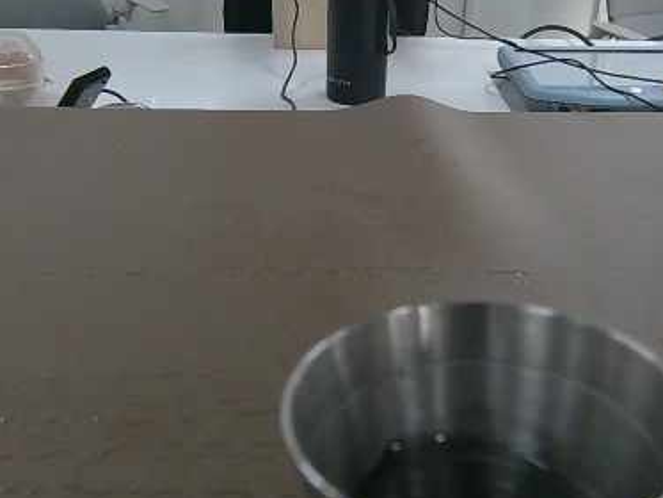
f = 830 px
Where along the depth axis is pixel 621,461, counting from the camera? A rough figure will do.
8 in
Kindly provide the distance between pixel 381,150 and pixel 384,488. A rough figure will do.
13 in
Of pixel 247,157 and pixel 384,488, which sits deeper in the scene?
pixel 247,157
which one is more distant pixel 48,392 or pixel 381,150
pixel 381,150
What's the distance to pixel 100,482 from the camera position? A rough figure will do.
11 in
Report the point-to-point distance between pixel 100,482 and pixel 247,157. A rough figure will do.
11 in
